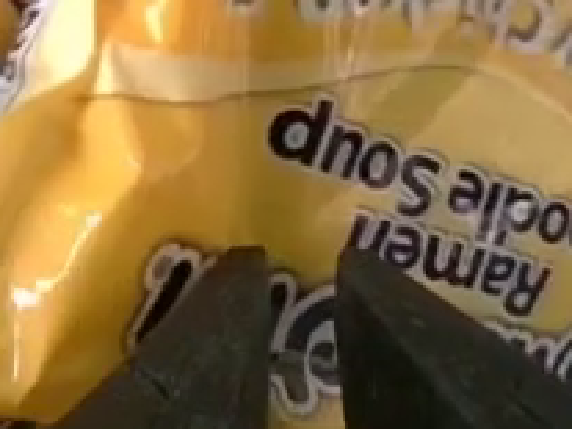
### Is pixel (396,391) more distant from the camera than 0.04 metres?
Yes

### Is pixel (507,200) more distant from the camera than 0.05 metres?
Yes

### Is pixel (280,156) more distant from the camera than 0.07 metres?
Yes

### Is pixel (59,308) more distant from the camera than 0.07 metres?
Yes

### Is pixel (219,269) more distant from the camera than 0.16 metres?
No

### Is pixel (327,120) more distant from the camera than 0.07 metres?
Yes

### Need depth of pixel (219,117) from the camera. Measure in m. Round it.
0.10 metres

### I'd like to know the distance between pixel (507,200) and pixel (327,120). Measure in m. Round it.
0.03 metres

